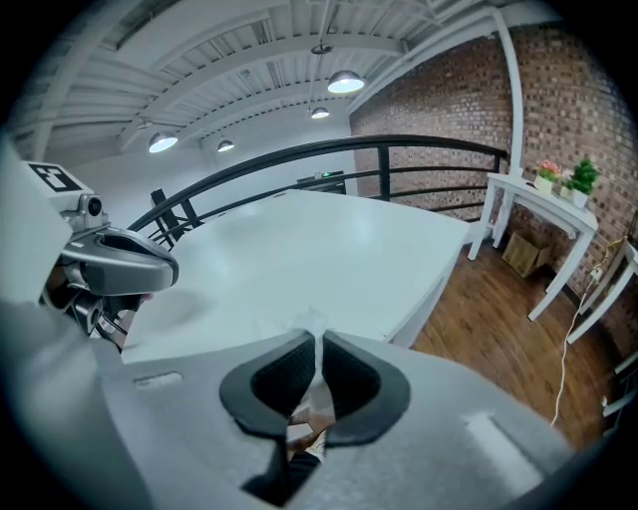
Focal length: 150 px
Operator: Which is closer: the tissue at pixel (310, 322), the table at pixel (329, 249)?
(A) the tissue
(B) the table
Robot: (A) the tissue
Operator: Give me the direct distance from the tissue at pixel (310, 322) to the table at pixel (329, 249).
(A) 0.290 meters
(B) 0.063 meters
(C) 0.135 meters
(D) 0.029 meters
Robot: (C) 0.135 meters
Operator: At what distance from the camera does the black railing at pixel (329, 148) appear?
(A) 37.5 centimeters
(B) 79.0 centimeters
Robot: (B) 79.0 centimeters
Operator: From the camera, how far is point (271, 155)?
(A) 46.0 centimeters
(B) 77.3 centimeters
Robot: (B) 77.3 centimeters
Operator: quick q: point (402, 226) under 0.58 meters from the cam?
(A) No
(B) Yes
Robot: (B) Yes
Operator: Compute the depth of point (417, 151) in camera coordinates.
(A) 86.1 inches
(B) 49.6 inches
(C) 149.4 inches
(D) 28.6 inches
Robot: (A) 86.1 inches
